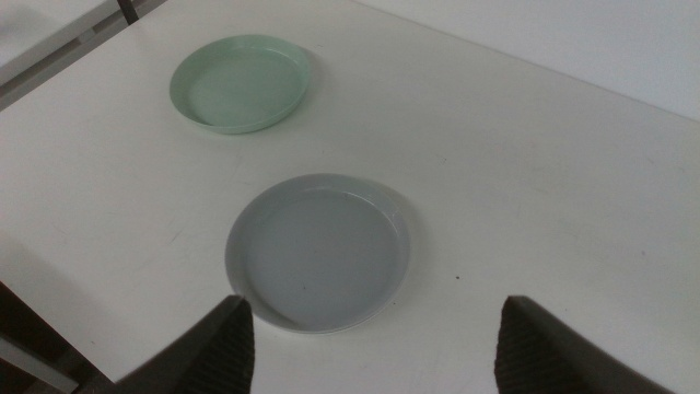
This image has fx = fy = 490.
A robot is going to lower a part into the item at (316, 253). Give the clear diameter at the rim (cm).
16.8 cm

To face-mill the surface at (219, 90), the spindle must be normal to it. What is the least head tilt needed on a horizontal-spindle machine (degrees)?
89 degrees

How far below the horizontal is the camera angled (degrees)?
53 degrees

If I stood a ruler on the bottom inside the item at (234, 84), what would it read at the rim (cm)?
1.6 cm

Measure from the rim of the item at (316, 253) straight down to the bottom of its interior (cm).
1.4 cm

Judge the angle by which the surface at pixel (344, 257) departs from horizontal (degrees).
1 degree

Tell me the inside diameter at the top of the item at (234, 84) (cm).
16.9 cm

